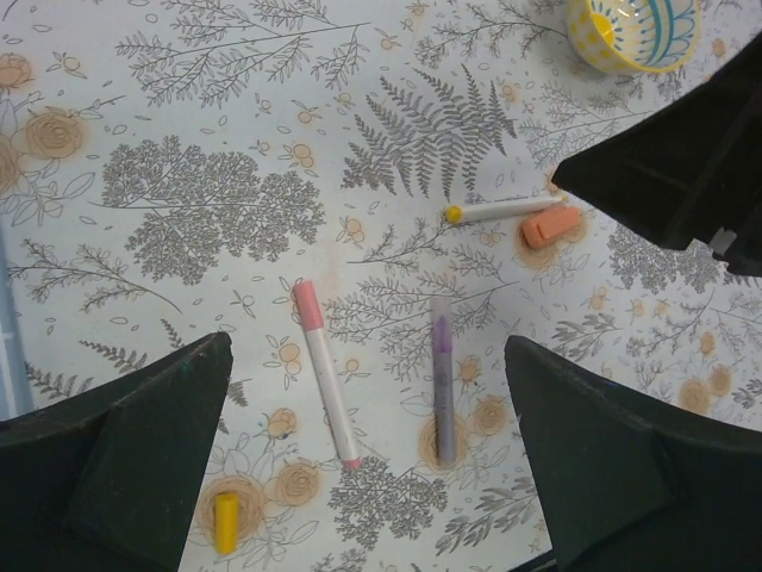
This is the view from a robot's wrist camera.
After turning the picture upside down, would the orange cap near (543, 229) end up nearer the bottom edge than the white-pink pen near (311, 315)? yes
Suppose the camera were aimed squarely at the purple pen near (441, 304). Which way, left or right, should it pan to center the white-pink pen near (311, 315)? left
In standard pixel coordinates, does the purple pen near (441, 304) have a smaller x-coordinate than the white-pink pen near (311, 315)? no
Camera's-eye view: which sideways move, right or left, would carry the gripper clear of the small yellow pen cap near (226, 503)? right
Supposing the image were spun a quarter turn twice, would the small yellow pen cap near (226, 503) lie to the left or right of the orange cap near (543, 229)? right
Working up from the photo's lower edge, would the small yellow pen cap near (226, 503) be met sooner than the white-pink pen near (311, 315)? yes
